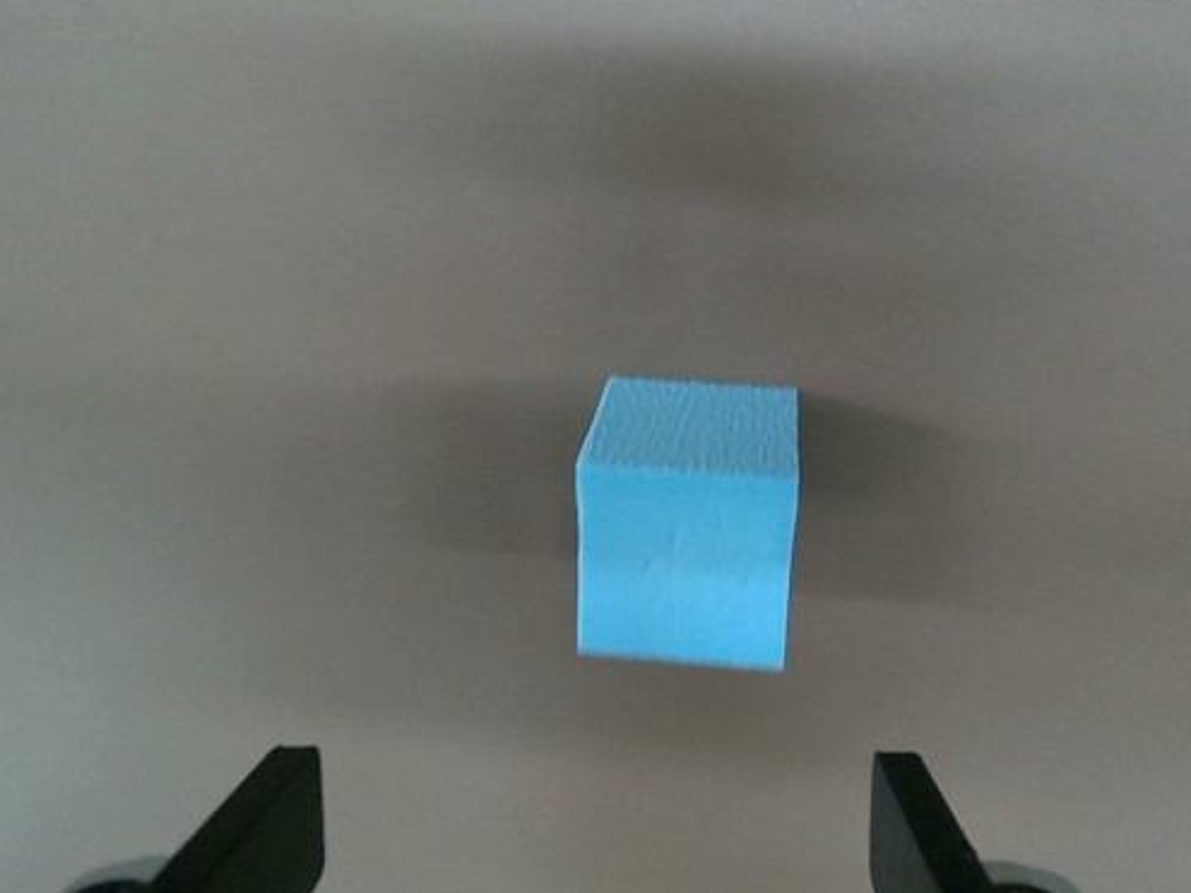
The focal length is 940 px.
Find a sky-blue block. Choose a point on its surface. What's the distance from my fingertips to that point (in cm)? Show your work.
Where the fingertips would meet: pixel (601, 769), depth ~ 16.4 cm
Sky-blue block: pixel (686, 465), depth ~ 25.2 cm
Ahead = object depth - fingertip depth = 25.2 - 16.4 = 8.8 cm
Right of the fingertips ~ 1.8 cm
Down from the fingertips ~ -4.9 cm
Straight-line distance = sqrt(ahead**2 + right**2 + down**2) = sqrt(8.8**2 + 1.8**2 + (-4.9)**2) = 10.2 cm
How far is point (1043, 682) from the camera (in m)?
0.338
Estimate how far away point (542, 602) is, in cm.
34.5
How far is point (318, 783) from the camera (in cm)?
15.4
